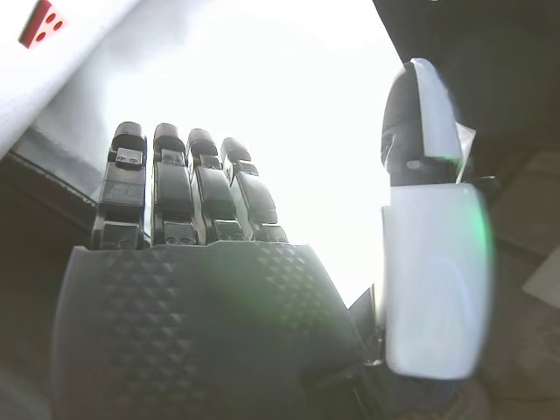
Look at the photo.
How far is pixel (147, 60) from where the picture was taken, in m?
Close to 0.477m.
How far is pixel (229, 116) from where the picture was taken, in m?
Close to 0.545m.
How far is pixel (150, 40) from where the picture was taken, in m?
Close to 0.468m.
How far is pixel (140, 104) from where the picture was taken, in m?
Close to 0.495m.
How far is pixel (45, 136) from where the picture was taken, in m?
Close to 0.467m.
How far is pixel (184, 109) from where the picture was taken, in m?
Close to 0.519m.
